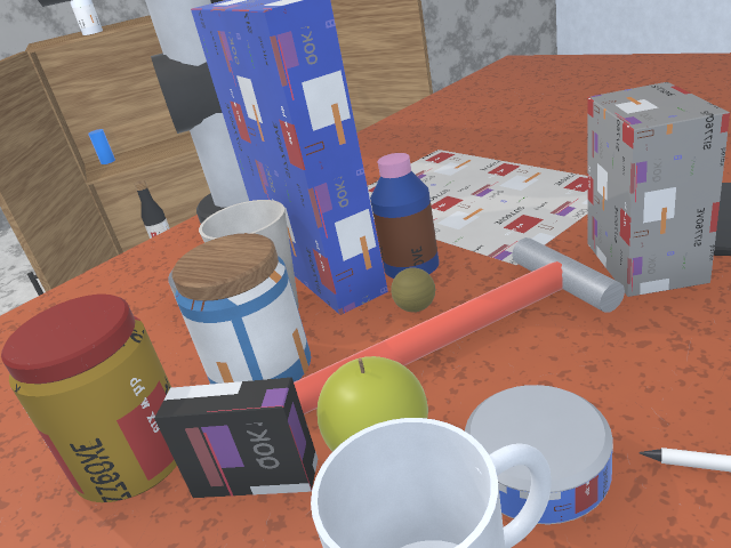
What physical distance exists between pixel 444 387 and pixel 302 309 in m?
0.186

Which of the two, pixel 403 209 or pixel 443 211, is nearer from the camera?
pixel 403 209

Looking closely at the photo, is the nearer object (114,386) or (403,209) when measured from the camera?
(114,386)

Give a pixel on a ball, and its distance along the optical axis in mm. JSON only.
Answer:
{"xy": [412, 289], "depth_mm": 527}

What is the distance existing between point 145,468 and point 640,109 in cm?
45.0

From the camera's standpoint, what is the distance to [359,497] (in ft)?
1.024

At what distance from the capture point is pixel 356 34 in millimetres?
1469

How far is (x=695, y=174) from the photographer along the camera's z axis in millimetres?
458

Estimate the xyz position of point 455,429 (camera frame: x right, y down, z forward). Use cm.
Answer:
(4.3, 7.4, 29.0)

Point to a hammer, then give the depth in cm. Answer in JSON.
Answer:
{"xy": [483, 311], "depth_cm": 49.8}

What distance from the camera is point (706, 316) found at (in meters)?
0.472

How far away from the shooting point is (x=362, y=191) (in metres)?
0.533

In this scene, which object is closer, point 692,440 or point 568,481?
point 568,481

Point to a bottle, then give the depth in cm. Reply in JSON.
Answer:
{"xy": [403, 217], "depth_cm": 56.6}

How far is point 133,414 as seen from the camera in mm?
395

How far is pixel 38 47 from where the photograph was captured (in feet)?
4.345

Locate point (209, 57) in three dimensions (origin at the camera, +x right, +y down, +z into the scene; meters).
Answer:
(-0.152, -0.211, 0.595)

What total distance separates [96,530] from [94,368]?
116 mm

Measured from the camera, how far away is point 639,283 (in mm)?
505

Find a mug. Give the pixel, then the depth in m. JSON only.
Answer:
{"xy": [423, 489], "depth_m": 0.324}

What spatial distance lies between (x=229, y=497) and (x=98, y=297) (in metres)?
0.163
